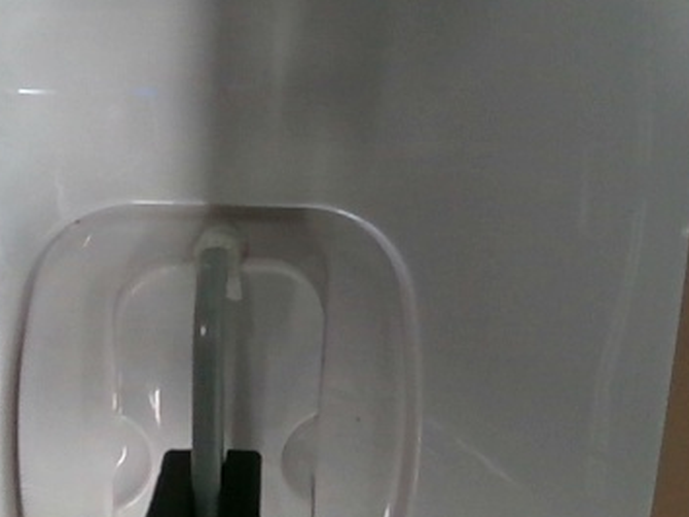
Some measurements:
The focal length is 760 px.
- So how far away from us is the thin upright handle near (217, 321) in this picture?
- 16.4 centimetres
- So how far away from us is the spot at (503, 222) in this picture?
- 19.0 centimetres
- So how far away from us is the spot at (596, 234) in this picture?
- 19.7 centimetres
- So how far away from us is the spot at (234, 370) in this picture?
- 18.1 centimetres
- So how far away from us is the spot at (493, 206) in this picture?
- 18.8 centimetres
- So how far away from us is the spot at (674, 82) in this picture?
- 19.6 centimetres
